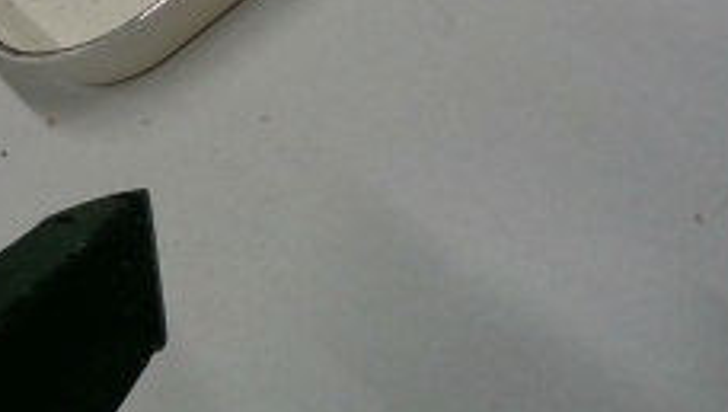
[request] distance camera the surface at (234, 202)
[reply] It's about 15.5 centimetres away.
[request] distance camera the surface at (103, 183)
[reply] It's about 17.0 centimetres away.
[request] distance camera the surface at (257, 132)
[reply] It's about 16.5 centimetres away.
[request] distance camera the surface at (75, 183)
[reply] It's about 17.2 centimetres away.
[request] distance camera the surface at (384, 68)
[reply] It's about 16.5 centimetres away.
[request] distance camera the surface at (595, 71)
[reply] It's about 14.7 centimetres away.
